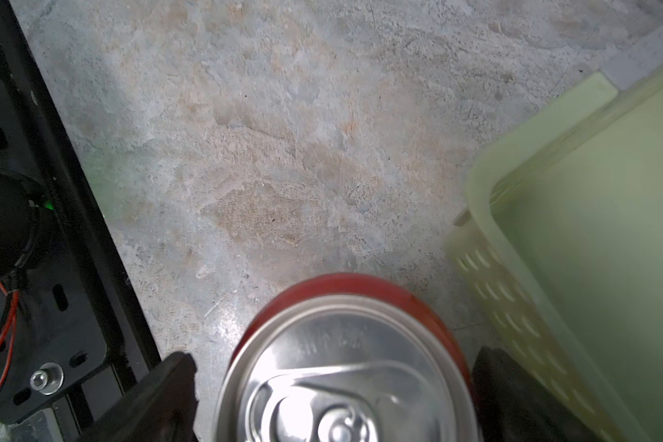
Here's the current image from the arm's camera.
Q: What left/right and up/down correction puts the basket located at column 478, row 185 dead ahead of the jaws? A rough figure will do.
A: 5 cm right and 5 cm up
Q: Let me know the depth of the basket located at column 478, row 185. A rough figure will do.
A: 11 cm
